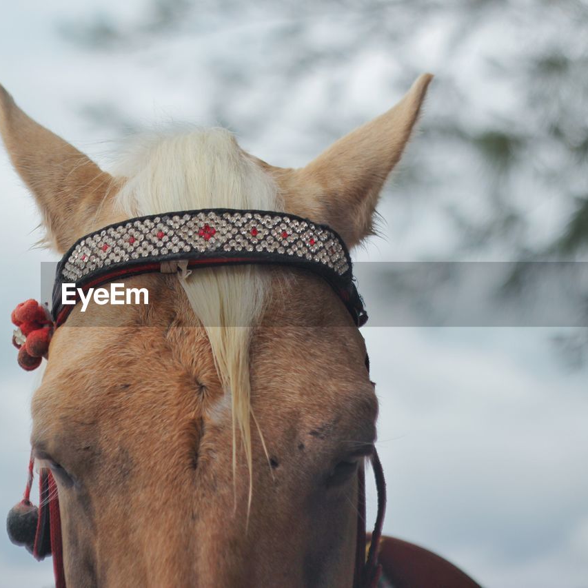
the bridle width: 26.2 cm.
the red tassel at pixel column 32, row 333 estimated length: 5.0 cm.
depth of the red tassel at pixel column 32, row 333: 84.0 cm.
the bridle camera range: 73.8 cm.
